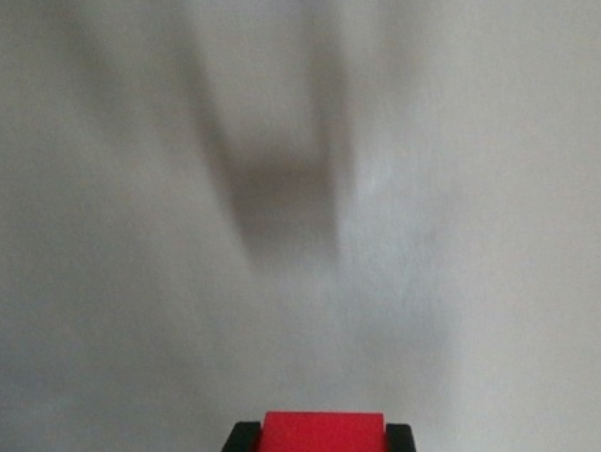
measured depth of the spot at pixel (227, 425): 0.265 meters
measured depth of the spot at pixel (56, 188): 0.209 meters
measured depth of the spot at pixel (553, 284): 0.218 meters
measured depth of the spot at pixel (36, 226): 0.217 meters
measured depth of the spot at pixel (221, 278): 0.224 meters
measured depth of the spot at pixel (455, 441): 0.268 meters
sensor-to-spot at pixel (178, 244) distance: 0.217 meters
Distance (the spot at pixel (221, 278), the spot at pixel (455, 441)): 0.148 meters
